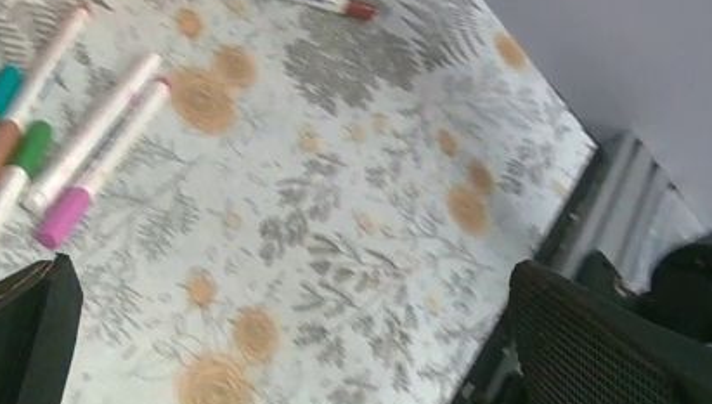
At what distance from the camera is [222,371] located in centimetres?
36.8

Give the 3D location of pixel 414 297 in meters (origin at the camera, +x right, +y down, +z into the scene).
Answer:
(0.036, 0.060, 0.482)

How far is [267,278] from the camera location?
411mm

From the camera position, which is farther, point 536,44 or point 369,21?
point 536,44

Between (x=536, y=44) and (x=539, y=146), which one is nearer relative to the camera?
(x=539, y=146)

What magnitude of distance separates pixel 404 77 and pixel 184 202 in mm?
243

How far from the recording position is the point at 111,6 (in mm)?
419

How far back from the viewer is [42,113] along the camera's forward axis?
36.2 centimetres

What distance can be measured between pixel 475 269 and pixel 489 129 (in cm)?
14.3

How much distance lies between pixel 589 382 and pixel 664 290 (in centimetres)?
40.9

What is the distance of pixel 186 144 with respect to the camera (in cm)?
41.3

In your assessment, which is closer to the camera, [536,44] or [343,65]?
[343,65]

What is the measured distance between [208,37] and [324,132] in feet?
0.319

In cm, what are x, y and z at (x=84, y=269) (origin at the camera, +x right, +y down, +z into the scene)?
(-12.8, 3.2, 34.3)

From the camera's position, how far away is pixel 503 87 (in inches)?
26.32

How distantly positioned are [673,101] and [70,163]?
24.54 inches

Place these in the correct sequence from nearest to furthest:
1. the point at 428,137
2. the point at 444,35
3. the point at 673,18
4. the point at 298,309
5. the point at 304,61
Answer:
the point at 298,309, the point at 304,61, the point at 428,137, the point at 444,35, the point at 673,18

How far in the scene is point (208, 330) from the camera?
0.373 metres

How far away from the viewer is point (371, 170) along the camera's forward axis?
0.506 meters

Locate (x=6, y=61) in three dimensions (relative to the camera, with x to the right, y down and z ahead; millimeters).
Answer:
(-176, -71, 360)

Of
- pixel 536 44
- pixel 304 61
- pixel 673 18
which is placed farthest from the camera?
pixel 536 44

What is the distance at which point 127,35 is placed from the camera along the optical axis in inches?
16.43

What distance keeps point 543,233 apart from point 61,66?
0.394 metres
